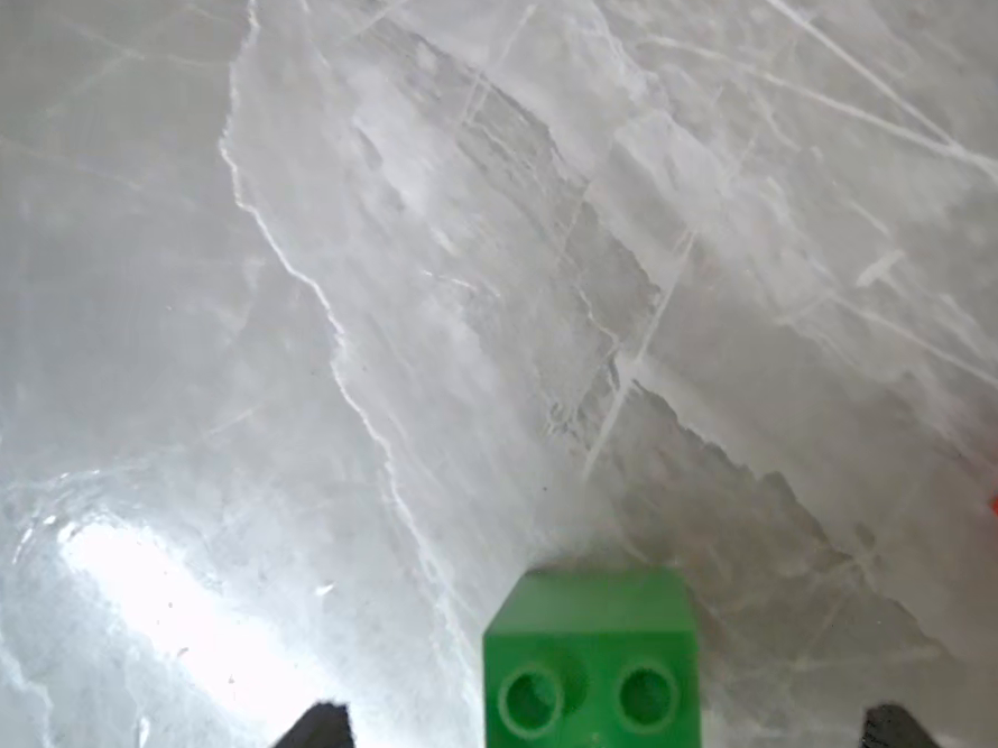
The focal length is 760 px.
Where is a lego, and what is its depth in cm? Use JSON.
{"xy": [589, 644], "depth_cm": 10.7}
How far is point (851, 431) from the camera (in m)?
0.150
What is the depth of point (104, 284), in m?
0.159
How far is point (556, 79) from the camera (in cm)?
15.9
